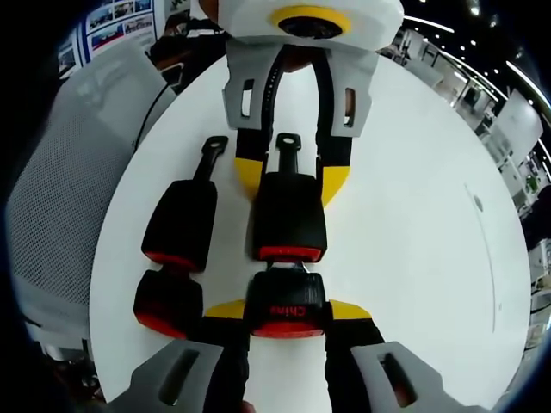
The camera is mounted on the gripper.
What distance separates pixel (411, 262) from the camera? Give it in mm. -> 154 millimeters.
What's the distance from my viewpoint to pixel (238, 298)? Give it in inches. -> 5.2 inches.
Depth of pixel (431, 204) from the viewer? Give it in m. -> 0.194 meters.
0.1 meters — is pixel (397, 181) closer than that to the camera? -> Nope.
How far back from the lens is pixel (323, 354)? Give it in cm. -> 11.3 centimeters.
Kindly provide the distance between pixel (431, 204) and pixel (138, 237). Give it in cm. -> 36.5 centimeters.
